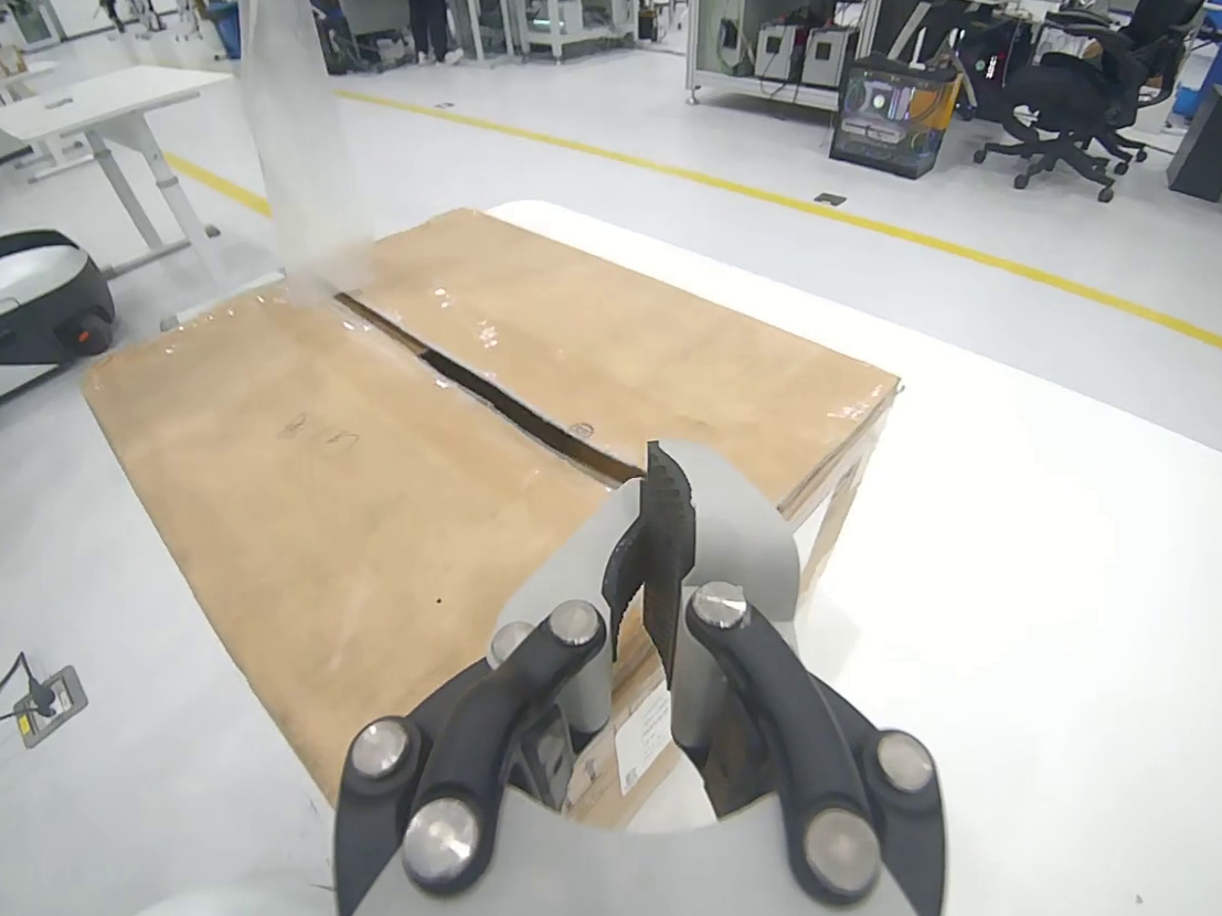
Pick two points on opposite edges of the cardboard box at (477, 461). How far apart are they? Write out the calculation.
Real span ≈ 24.1 cm
Edges: (192, 588), (775, 329)
Span in pixels = √((775 - 192)² + (588 - 329)²) = 638 px
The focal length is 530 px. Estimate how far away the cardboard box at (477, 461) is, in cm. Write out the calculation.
Distance from the camera = focal length · real span / span in pixels = 530 · 24.1 / 638 = 20.0 cm
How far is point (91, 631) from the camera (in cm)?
99.3
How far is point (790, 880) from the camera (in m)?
0.056
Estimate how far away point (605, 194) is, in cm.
234.8
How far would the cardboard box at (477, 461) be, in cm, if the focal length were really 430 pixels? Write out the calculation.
Distance from the camera = focal length · real span / span in pixels = 430 · 24.1 / 638 = 16.2 cm
